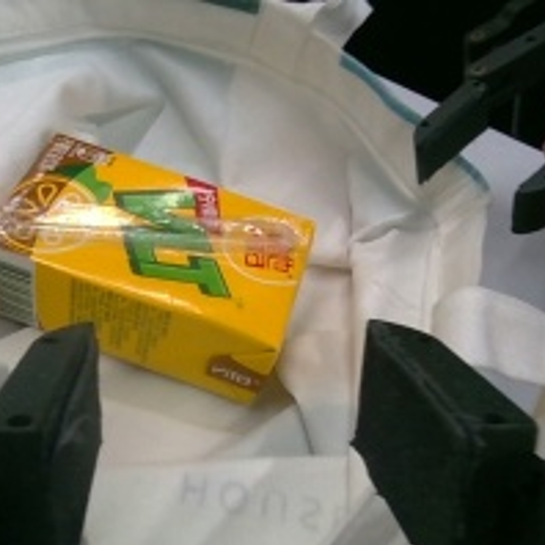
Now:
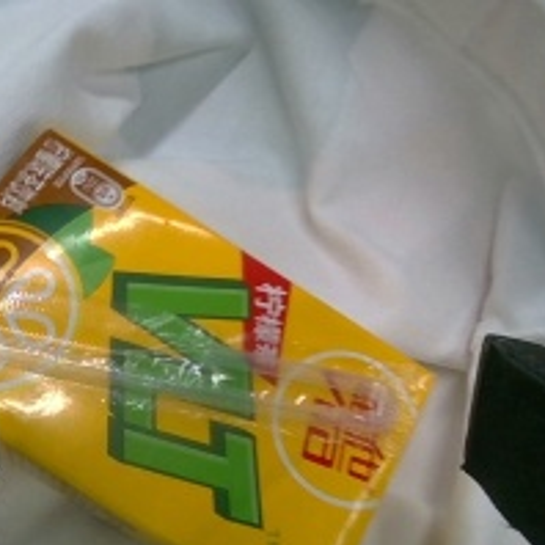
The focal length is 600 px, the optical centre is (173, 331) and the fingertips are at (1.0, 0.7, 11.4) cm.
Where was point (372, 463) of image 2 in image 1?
[288, 263]
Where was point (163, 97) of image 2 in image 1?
[116, 139]
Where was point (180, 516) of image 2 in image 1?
[181, 297]
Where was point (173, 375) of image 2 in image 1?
[159, 235]
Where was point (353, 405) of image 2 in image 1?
[269, 239]
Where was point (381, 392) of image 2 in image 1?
[283, 231]
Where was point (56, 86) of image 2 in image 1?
[58, 114]
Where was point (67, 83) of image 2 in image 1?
[63, 115]
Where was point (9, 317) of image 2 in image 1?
[59, 217]
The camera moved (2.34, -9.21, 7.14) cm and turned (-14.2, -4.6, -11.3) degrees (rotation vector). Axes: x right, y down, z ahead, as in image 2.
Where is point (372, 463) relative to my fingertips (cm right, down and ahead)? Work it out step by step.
In image 1: (288, 263)
Lens distortion: small
With the camera's turn undone = (288, 263) rotated by (14.2, 4.6, 11.3) degrees = (374, 134)
Shift in y = 134 − 463 = -329 px
Pixels from centre = 134 − 331 = -197 px
Depth = (focal length × move down − pixels from centre × move ahead) ÷ shift = (600 × (-9.21) − (-197) × 7.14) ÷ (-329) = (-5526 − (-1406.58)) ÷ (-329) = -4119.42 ÷ (-329) = 12.5 cm
Right of the camera = (x − centre x) × depth ÷ focal length = (372 − 173) × 12.5 ÷ 600 = 4.1 cm
Down from the camera = (y − centre y) × depth ÷ focal length = (463 − 331) × 12.5 ÷ 600 = 2.8 cm
Offset = (right, down, depth) − fingertips = (4.1, 2.8, 12.5) − (1.0, 0.7, 11.4) = (3.1, 2.1, 1.1) cm
Between the fingers? no
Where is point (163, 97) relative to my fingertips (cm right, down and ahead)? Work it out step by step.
In image 1: (116, 139)
Lens distortion: small
With the camera's turn undone = (116, 139) rotated by (14.2, 4.6, 11.3) degrees = (219, -45)
Shift in y = -45 − 97 = -142 px
Pixels from centre = -45 − 331 = -376 px
Depth = (focal length × move down − pixels from centre × move ahead) ÷ shift = (600 × (-9.21) − (-376) × 7.14) ÷ (-142) = (-5526 − (-2684.64)) ÷ (-142) = -2841.36 ÷ (-142) = 20.0 cm
Right of the camera = (x − centre x) × depth ÷ focal length = (163 − 173) × 20.0 ÷ 600 = -0.3 cm
Down from the camera = (y − centre y) × depth ÷ focal length = (97 − 331) × 20.0 ÷ 600 = -7.8 cm
Offset = (right, down, depth) − fingertips = (-0.3, -7.8, 20.0) − (1.0, 0.7, 11.4) = (-1.3, -8.5, 8.6) cm
Between the fingers? no
